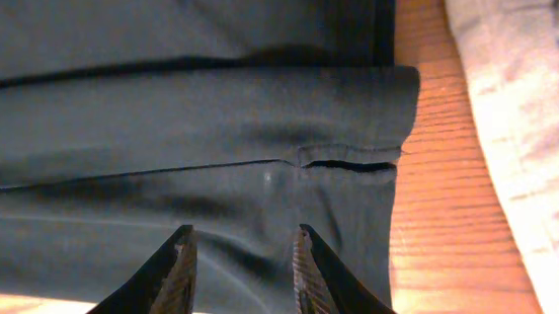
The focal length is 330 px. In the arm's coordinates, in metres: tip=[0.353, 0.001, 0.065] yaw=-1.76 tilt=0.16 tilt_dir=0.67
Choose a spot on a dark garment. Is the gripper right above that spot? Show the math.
Dark garment: pixel (232, 137)
Where the gripper would land: (264, 156)
Offset right in the image: about -0.015 m
Offset up in the image: about 0.010 m
Image right, in the arm's axes = (cos(yaw), sin(yaw)) = (cos(-1.76), sin(-1.76)) = (-0.188, -0.982)
Image up, in the arm's axes = (-sin(yaw), cos(yaw)) = (0.982, -0.188)
Move = offset right * image right + offset up * image up = -0.015 * (-0.188, -0.982) + 0.010 * (0.982, -0.188) = (0.013, 0.013) m
Goal = tip + move = (0.353, 0.001) + (0.013, 0.013) = (0.366, 0.014) m
Length of the move = sqrt(0.013^2 + 0.013^2) = 0.018 m
Lined up (within 0.02 m)? 0.018 < 0.02, so yes
